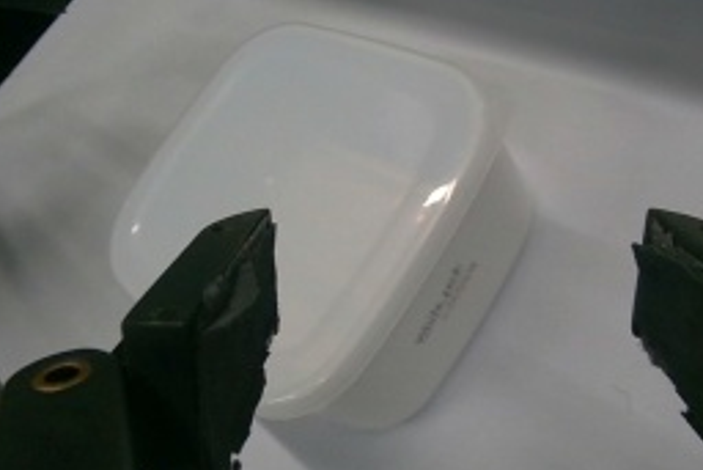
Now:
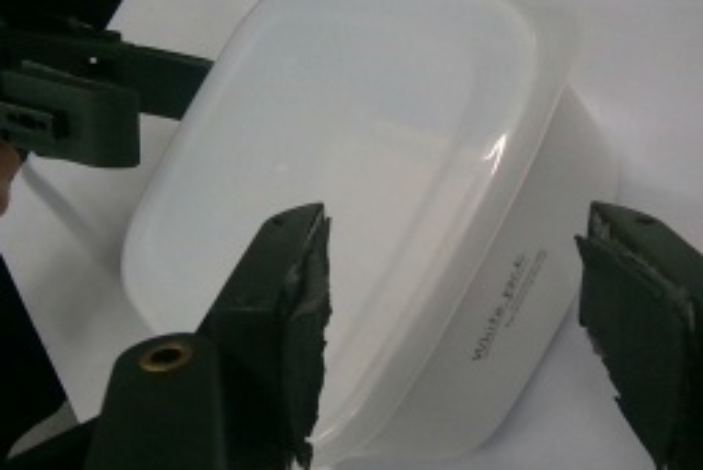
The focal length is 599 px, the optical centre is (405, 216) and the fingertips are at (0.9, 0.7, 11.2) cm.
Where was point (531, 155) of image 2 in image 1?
[474, 190]
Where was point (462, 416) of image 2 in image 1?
[407, 386]
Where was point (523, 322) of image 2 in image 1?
[456, 315]
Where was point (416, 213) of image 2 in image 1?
[382, 225]
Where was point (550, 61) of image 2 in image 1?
[493, 123]
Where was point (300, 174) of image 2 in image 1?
[281, 188]
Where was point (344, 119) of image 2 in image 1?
[323, 147]
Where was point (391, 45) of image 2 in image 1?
[367, 93]
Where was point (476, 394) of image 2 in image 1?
[415, 369]
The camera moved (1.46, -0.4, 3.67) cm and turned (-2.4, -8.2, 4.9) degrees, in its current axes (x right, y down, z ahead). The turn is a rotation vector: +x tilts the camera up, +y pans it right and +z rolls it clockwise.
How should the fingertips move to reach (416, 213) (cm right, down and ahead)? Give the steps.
Match in image 1: (382, 225)
Lens distortion: small
Without the rotation = (382, 225) rotated by (2.4, 8.2, -4.9) degrees = (468, 198)
Disparity in x = 468 - 416 = 52 px
Pixels from centre = 468 - 405 = 63 px
Depth = (focal length × move right - pixels from centre × move ahead) / disparity = (599 × 1.46 - 63 × 3.67) / 52 = (874.54 - 231.21) / 52 = 643.33 / 52 = 12.4 cm
Right of the camera = (x - centre x) × depth / focal length = (416 - 405) × 12.4 / 599 = 0.2 cm
Down from the camera = (y - centre y) × depth / focal length = (213 - 216) × 12.4 / 599 = -0.1 cm
From the fingertips = (right, down, depth) - fingertips = (0.2, -0.1, 12.4) - (0.9, 0.7, 11.2) = (-0.7, -0.8, 1.2) cm
Between the fingers? maybe
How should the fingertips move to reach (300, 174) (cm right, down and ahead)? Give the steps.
Match in image 1: (281, 188)
Lens distortion: small
Without the rotation = (281, 188) rotated by (2.4, 8.2, -4.9) degrees = (365, 170)
Disparity in x = 365 - 300 = 65 px
Pixels from centre = 365 - 405 = -40 px
Depth = (focal length × move right - pixels from centre × move ahead) / disparity = (599 × 1.46 - (-40) × 3.67) / 65 = (874.54 - (-146.8)) / 65 = 1021.34 / 65 = 15.7 cm
Right of the camera = (x - centre x) × depth / focal length = (300 - 405) × 15.7 / 599 = -2.8 cm
Down from the camera = (y - centre y) × depth / focal length = (174 - 216) × 15.7 / 599 = -1.1 cm
From the fingertips = (right, down, depth) - fingertips = (-2.8, -1.1, 15.7) - (0.9, 0.7, 11.2) = (-3.7, -1.8, 4.5) cm
Between the fingers? no
